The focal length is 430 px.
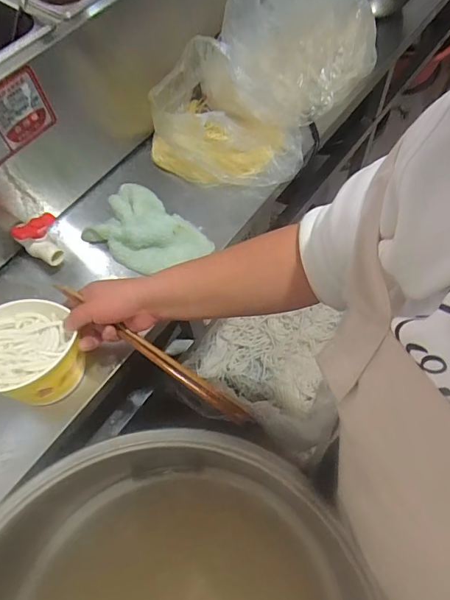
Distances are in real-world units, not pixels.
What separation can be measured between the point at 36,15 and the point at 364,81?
1.749 feet

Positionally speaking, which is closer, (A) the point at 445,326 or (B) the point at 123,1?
(A) the point at 445,326

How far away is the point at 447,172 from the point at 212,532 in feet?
1.92

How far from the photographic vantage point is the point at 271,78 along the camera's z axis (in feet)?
2.25

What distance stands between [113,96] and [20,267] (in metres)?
0.33

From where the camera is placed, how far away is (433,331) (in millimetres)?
211

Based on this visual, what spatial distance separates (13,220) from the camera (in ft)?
2.03

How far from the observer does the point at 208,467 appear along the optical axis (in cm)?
63.5

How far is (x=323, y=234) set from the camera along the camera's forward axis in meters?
0.39

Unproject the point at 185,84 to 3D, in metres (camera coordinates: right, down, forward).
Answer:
(-0.057, -0.316, 0.642)

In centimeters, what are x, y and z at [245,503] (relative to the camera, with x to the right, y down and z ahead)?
(3.1, 29.4, 62.2)

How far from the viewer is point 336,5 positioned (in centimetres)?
68.7

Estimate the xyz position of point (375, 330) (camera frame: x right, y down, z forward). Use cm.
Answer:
(9.0, 1.8, 25.0)

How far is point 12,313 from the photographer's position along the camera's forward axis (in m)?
0.55

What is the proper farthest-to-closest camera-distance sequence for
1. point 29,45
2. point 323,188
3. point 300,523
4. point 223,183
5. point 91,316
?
1. point 323,188
2. point 223,183
3. point 300,523
4. point 29,45
5. point 91,316

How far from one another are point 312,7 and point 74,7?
359mm

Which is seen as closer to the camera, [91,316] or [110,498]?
[91,316]

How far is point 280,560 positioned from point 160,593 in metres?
0.17

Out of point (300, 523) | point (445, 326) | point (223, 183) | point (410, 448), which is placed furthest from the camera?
point (223, 183)

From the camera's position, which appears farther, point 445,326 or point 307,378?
point 307,378

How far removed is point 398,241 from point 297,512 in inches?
20.10

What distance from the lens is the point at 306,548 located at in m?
0.59

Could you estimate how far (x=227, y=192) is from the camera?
2.347 ft
